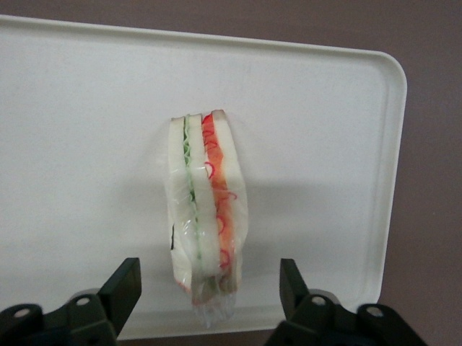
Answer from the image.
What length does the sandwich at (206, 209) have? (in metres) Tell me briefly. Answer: About 0.147 meters.
